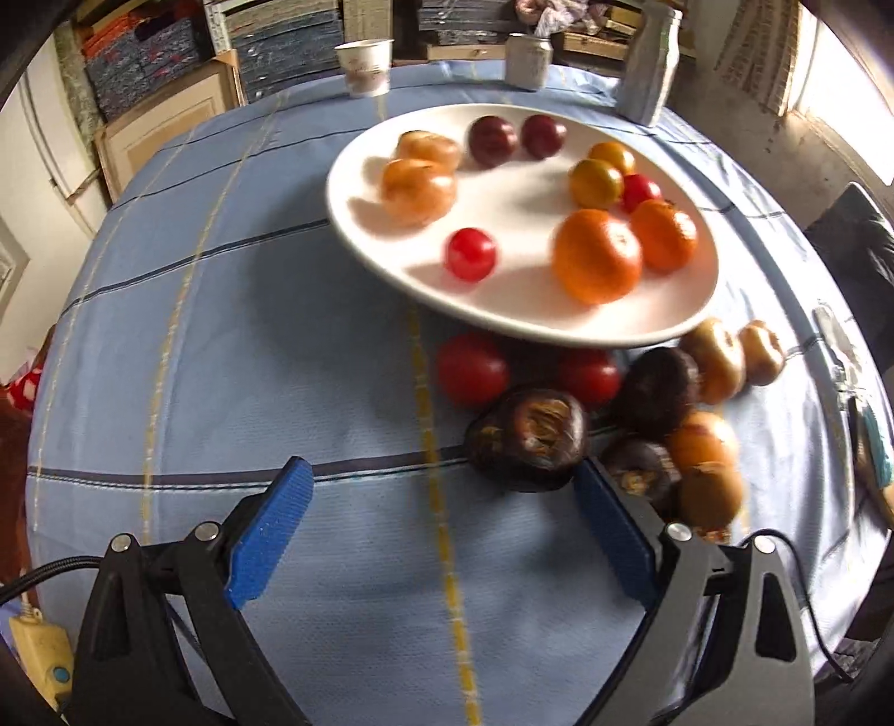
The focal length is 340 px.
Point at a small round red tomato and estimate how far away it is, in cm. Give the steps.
Position in the image: (473, 369)
Edges: (442, 389), (500, 352)
Span in the image = √((500 - 442)² + (389 - 352)²) = 69 px
Physical span ≈ 2.8 cm
Distance from the camera = focal length × physical span / span in the image = 340 × 2.8 / 69 = 13.8 cm
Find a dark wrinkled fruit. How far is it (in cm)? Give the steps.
Position in the image: (529, 442)
Edges: (525, 386), (525, 491)
Span in the image = 491 - 386 = 105 px
Physical span ≈ 3.8 cm
Distance from the camera = focal length × physical span / span in the image = 340 × 3.8 / 105 = 12.3 cm
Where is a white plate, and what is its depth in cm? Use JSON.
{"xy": [519, 200], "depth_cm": 20.7}
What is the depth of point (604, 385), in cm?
13.2
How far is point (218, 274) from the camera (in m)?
0.19
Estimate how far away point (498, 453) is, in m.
0.12
